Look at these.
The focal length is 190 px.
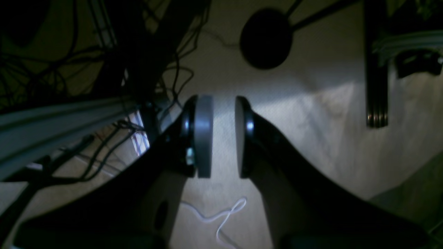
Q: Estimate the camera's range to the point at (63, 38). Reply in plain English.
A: Around 24.4 in.
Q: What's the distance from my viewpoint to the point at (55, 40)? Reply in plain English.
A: It's roughly 24.3 in from the lens.
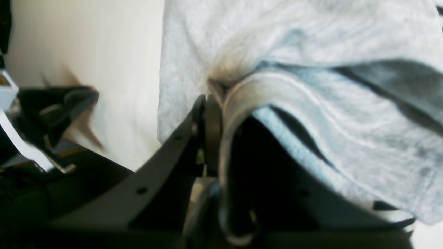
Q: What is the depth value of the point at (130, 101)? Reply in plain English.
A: Roughly 10.5 in from the viewpoint.
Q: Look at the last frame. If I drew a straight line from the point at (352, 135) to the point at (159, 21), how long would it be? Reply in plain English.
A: That's roughly 8.6 in.
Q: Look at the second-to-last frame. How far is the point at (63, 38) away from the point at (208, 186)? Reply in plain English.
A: Just about 31.4 in.
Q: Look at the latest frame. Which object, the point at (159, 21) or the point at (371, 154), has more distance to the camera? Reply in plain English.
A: The point at (159, 21) is more distant.
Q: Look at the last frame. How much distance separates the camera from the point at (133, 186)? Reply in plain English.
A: Its depth is about 2.4 in.
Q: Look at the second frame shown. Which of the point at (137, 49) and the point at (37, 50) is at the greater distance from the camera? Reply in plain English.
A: That would be the point at (37, 50).
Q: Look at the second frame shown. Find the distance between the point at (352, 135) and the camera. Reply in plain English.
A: Roughly 4.9 in from the viewpoint.
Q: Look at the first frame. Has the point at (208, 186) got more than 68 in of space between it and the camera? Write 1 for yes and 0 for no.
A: 0
